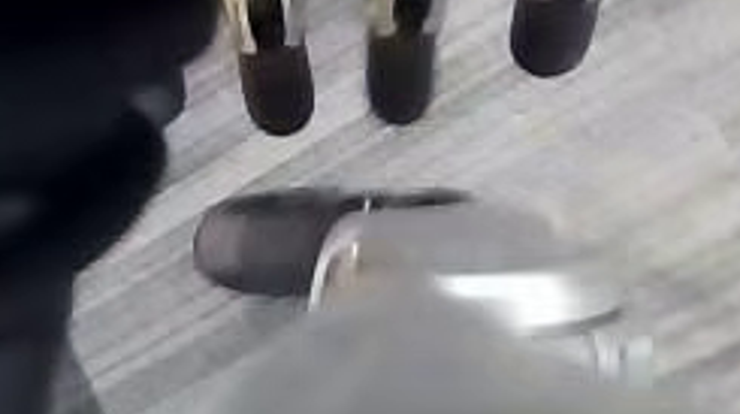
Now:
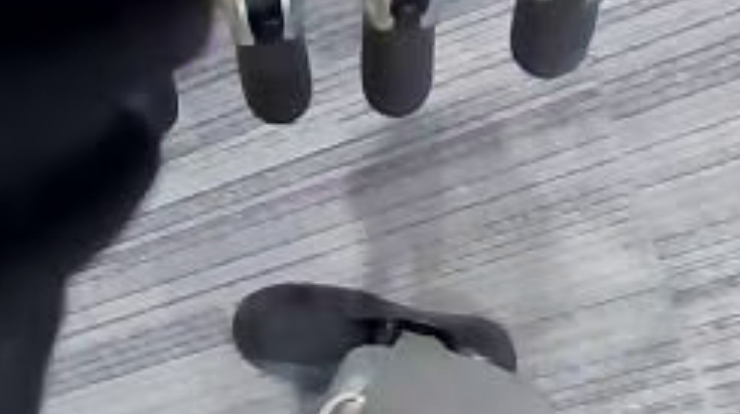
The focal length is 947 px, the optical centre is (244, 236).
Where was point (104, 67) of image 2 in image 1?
on the gripper
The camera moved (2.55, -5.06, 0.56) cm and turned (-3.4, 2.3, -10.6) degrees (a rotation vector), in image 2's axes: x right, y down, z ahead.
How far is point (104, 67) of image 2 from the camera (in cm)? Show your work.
Match in image 1: it moves with the camera, so can't triangulate
Depth by eye ≈ 6.5 cm
